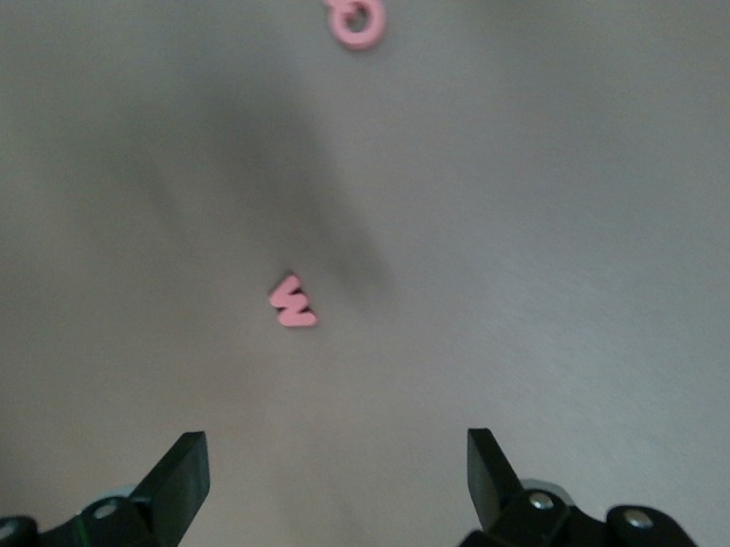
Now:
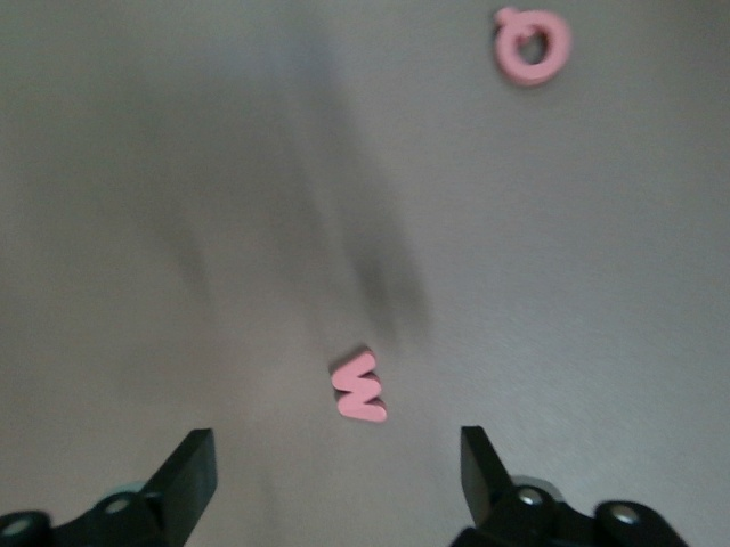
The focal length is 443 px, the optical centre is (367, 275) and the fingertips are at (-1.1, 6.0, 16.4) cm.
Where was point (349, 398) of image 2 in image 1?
[286, 312]
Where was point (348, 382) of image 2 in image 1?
[282, 300]
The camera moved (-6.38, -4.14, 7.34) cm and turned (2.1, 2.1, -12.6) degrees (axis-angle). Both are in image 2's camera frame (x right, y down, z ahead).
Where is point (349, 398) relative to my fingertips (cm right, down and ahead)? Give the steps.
Match in image 1: (286, 312)
Lens distortion: small
With the camera's turn undone = (286, 312) rotated by (-2.1, -2.1, 12.6) degrees = (261, 308)
Shift in y = 308 − 398 = -90 px
Pixels from centre = 308 − 275 = 33 px
Depth = (focal length × move down − pixels from centre × move ahead) ÷ shift = (443 × (-4.14) − 33 × 7.34) ÷ (-90) = (-1834.02 − 242.22) ÷ (-90) = -2076.24 ÷ (-90) = 23.1 cm
Right of the camera = (x − centre x) × depth ÷ focal length = (349 − 367) × 23.1 ÷ 443 = -0.9 cm
Down from the camera = (y − centre y) × depth ÷ focal length = (398 − 275) × 23.1 ÷ 443 = 6.4 cm
Offset = (right, down, depth) − fingertips = (-0.9, 6.4, 23.1) − (-1.1, 6.0, 16.4) = (0.2, 0.4, 6.7) cm
Between the fingers? no
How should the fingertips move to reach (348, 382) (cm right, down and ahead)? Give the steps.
Match in image 1: (282, 300)
Lens distortion: small
With the camera's turn undone = (282, 300) rotated by (-2.1, -2.1, 12.6) degrees = (260, 295)
Shift in x = 260 − 348 = -88 px
Pixels from centre = 260 − 367 = -107 px
Depth = (focal length × move right − pixels from centre × move ahead) ÷ shift = (443 × (-6.38) − (-107) × 7.34) ÷ (-88) = (-2826.34 − (-785.38)) ÷ (-88) = -2040.96 ÷ (-88) = 23.2 cm
Right of the camera = (x − centre x) × depth ÷ focal length = (348 − 367) × 23.2 ÷ 443 = -1.0 cm
Down from the camera = (y − centre y) × depth ÷ focal length = (382 − 275) × 23.2 ÷ 443 = 5.6 cm
Offset = (right, down, depth) − fingertips = (-1.0, 5.6, 23.2) − (-1.1, 6.0, 16.4) = (0.1, -0.4, 6.8) cm
Between the fingers? no
